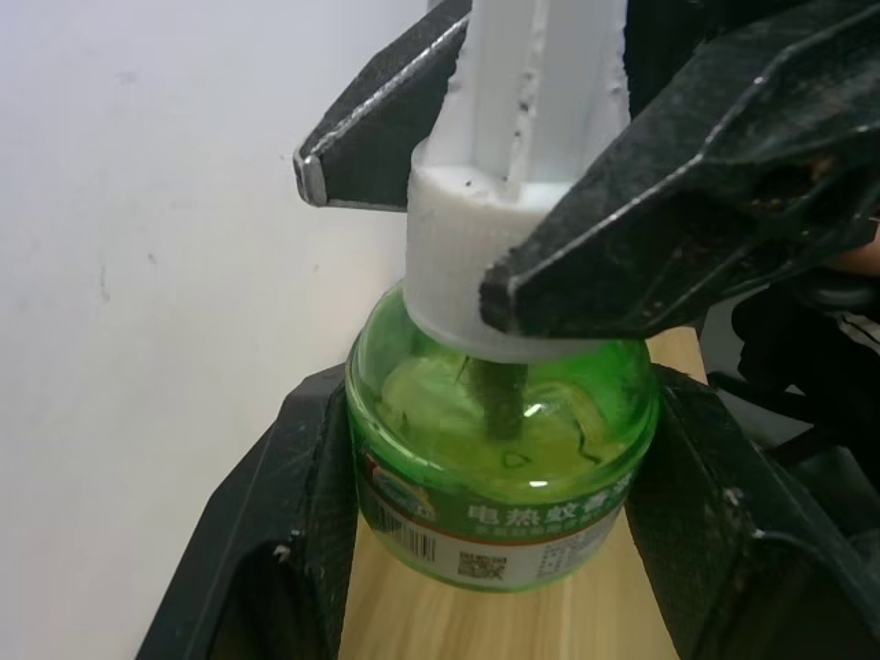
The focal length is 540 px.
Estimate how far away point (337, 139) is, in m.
0.061
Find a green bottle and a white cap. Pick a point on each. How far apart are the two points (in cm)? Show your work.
Green bottle: at (497, 468), depth: about 6.3 cm
White cap: at (536, 103), depth: about 5.3 cm
Offset across the image: about 3.8 cm
Depth offset = 6.3 - 5.3 = 1.0 cm
Total distance = sqrt(offset across the image^2 + depth offset^2) = sqrt(3.8^2 + 1.0^2) = 3.9 cm
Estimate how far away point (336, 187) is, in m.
0.065
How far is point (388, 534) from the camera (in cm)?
7.5
